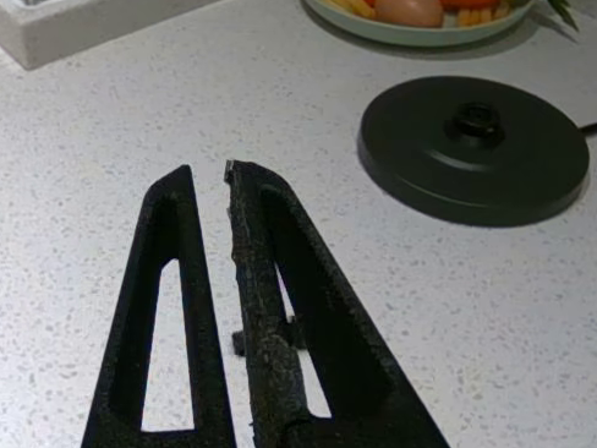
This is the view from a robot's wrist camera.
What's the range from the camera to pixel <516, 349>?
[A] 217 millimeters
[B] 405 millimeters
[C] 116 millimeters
B
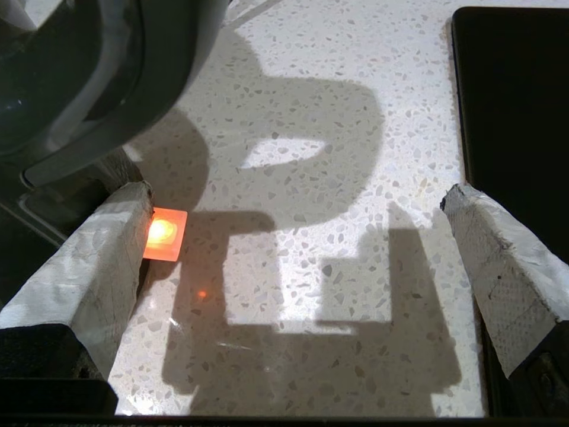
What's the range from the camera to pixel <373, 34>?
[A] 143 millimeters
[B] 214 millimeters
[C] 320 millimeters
B
